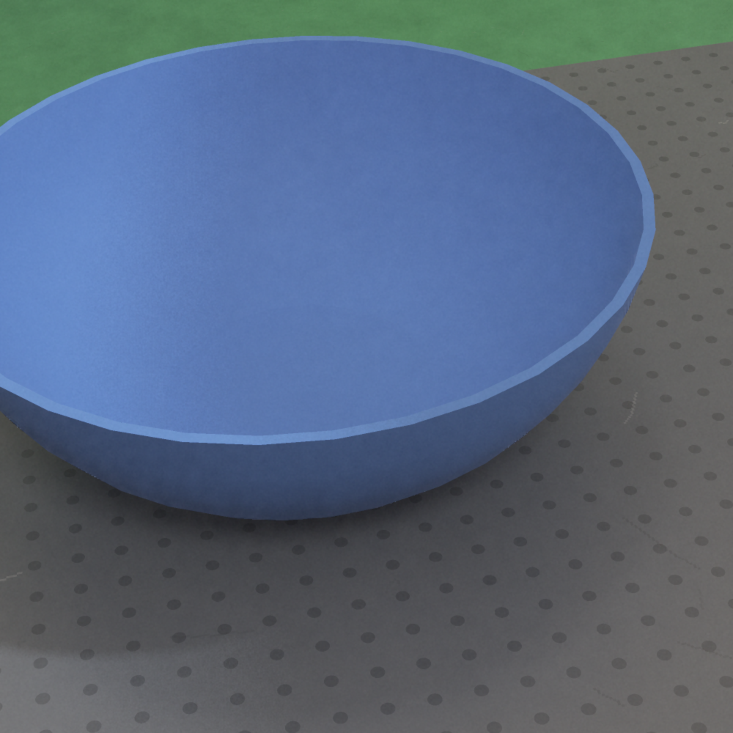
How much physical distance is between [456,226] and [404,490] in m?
0.134

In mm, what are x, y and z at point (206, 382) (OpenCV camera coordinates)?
(-47, 5, 460)

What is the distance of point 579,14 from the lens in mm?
2139

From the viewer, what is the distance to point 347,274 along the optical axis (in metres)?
0.494

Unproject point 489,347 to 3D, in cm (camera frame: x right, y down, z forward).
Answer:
(3.6, -0.6, 45.9)

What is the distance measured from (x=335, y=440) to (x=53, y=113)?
6.97 inches

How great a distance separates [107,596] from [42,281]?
0.346 feet

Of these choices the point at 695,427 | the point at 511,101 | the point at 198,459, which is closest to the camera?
the point at 198,459

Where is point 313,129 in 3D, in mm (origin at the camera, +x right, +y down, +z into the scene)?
(-17, -75, 500)

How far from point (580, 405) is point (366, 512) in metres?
0.074

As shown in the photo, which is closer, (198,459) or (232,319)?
(198,459)

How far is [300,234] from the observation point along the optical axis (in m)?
0.499

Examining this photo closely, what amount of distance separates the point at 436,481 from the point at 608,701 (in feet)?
0.213

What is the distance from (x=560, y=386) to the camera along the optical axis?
1.222 ft

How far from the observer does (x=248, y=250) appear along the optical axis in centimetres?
49.7

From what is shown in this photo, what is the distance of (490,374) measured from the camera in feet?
1.477

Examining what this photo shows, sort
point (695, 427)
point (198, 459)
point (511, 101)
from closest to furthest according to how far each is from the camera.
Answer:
point (198, 459), point (695, 427), point (511, 101)

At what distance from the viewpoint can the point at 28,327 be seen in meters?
0.445

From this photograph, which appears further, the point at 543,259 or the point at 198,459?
the point at 543,259

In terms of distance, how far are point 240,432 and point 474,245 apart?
9.6 cm

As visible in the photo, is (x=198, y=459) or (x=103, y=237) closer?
(x=198, y=459)

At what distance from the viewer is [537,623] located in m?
0.387

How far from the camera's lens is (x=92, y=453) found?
0.362 metres
